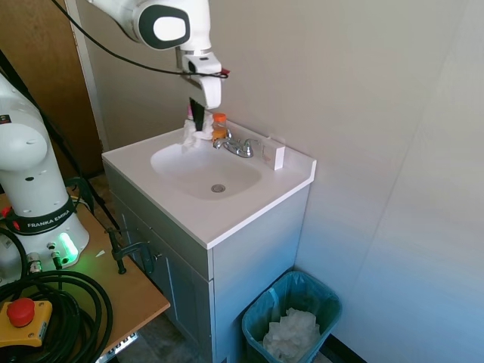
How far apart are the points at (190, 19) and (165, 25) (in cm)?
6.2
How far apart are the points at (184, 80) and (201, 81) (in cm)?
12.0
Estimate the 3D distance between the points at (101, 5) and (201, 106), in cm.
30.5
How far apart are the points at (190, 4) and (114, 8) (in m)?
0.17
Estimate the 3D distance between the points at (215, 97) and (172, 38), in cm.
15.8
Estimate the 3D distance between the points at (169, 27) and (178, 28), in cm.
2.0
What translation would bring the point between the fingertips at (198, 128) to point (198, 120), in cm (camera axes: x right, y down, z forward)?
0.4, -1.6, -2.7
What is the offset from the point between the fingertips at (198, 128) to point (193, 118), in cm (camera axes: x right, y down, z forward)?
-1.0, -2.4, -1.9
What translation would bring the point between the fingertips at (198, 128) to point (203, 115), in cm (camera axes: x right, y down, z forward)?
1.7, -3.0, -3.0
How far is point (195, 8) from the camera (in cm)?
64.7
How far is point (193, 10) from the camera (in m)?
0.65
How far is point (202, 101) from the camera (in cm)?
73.1
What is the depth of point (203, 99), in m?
0.72
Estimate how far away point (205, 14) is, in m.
0.67
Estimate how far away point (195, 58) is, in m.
0.69
